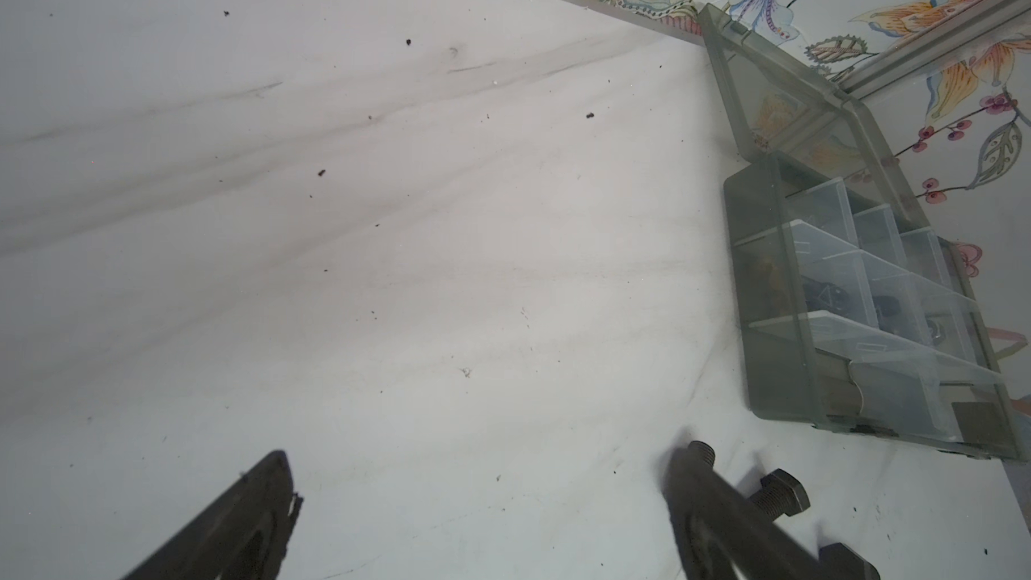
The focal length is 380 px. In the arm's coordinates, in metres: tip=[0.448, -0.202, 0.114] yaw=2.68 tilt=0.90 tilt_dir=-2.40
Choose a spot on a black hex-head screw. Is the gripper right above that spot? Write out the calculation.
Black hex-head screw: pixel (783, 497)
Spot straight below the gripper: (395, 440)
Error right in the picture ~ 0.246 m
Error up in the picture ~ -0.039 m
Picture right, in the arm's axes = (cos(yaw), sin(yaw)) = (cos(2.68), sin(2.68)) = (-0.895, 0.445)
Picture up, in the arm's axes = (-sin(yaw), cos(yaw)) = (-0.445, -0.895)
Move = error right * picture right + error up * picture up = 0.246 * (-0.895, 0.445) + (-0.039) * (-0.445, -0.895) = (-0.203, 0.144) m
Goal = tip + move = (0.448, -0.202) + (-0.203, 0.144) = (0.245, -0.058) m
Length of the move = sqrt((-0.203)**2 + 0.144**2) = 0.249 m
Lined up (within 0.02 m)? 0.249 >= 0.02, so no
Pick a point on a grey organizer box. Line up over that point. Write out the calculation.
Grey organizer box: pixel (866, 344)
Spot straight below the gripper: (395, 440)
Error right in the picture ~ 0.354 m
Error up in the picture ~ 0.054 m
Picture right, in the arm's axes = (cos(yaw), sin(yaw)) = (cos(2.68), sin(2.68)) = (-0.895, 0.445)
Picture up, in the arm's axes = (-sin(yaw), cos(yaw)) = (-0.445, -0.895)
Move = error right * picture right + error up * picture up = 0.354 * (-0.895, 0.445) + 0.054 * (-0.445, -0.895) = (-0.341, 0.109) m
Goal = tip + move = (0.448, -0.202) + (-0.341, 0.109) = (0.107, -0.093) m
Length of the move = sqrt((-0.341)**2 + 0.109**2) = 0.358 m
Lined up before moving (within 0.02 m)? 0.358 >= 0.02, so no
